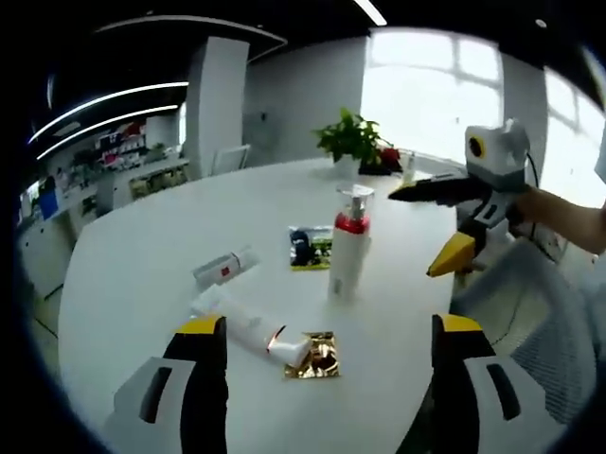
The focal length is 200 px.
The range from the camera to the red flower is 133.5 centimetres.
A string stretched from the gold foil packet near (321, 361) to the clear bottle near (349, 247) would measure 14.1 centimetres.
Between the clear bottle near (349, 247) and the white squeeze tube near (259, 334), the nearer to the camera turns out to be the white squeeze tube.
